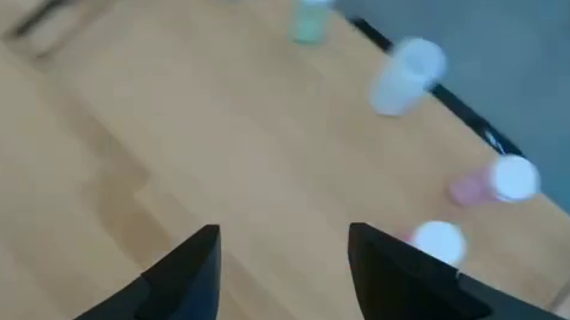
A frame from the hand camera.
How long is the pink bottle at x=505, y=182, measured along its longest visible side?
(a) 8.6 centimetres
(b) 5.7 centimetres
(b) 5.7 centimetres
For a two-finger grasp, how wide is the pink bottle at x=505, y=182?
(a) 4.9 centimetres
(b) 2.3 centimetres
(b) 2.3 centimetres
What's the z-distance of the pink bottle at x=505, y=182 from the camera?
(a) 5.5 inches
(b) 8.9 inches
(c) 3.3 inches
(b) 8.9 inches
